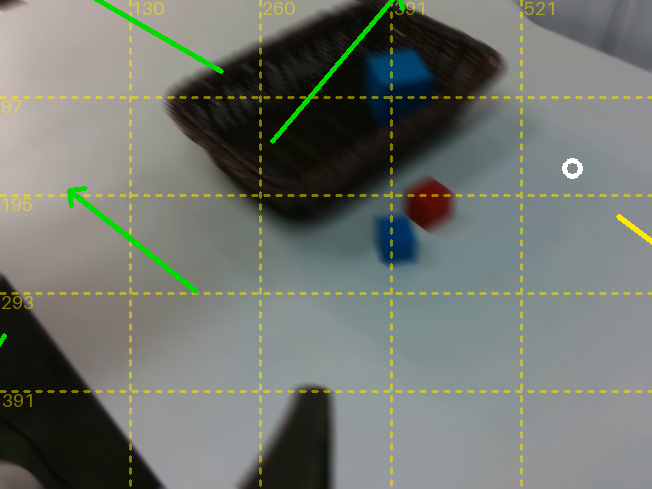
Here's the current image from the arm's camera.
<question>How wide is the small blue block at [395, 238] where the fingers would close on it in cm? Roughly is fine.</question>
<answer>3cm</answer>
